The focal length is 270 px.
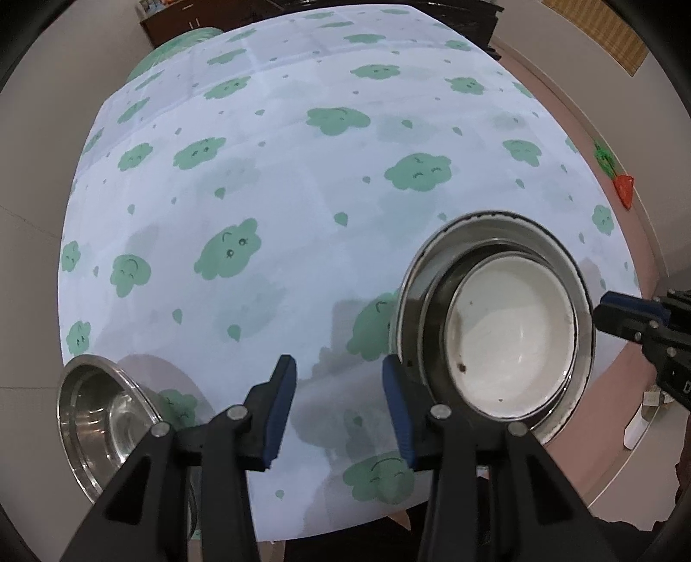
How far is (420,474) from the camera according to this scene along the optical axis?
0.162 m

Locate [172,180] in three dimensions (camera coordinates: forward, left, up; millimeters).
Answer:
(228, 181, 126)

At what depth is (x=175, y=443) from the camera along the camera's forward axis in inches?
2.46

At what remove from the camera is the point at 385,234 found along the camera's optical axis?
0.692 feet

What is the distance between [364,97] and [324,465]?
14.52 inches

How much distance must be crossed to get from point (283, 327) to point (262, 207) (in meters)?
0.107

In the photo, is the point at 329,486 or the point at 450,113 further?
the point at 450,113

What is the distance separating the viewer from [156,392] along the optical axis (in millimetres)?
189

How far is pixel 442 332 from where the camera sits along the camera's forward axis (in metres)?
0.136

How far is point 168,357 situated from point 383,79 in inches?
15.49

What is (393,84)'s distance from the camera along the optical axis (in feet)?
0.814

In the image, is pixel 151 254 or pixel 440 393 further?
pixel 151 254

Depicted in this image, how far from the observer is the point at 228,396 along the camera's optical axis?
189 millimetres

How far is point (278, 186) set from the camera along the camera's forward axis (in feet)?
0.727

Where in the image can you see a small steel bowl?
[104,415]

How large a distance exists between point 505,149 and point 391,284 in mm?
225

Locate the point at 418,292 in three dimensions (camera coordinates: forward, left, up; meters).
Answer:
(0.138, -0.043, 0.002)

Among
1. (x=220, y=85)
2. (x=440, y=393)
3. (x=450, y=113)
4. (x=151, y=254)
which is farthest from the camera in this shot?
(x=220, y=85)
